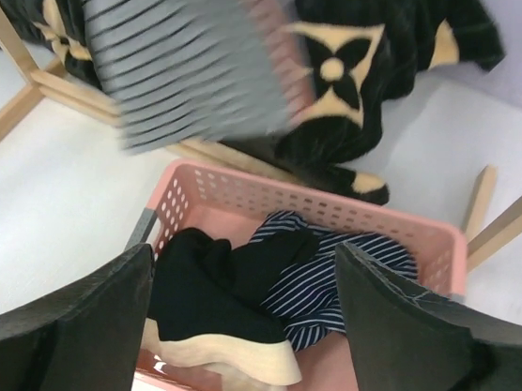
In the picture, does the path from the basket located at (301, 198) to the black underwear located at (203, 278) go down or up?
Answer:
down
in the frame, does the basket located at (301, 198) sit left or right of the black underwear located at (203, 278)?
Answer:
right
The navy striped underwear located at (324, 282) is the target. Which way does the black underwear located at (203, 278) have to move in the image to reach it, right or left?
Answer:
right
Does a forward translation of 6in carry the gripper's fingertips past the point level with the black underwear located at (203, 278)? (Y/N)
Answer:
Y
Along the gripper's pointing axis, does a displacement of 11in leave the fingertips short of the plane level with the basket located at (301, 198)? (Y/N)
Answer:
N
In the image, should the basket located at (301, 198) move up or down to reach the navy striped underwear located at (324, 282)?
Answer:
down
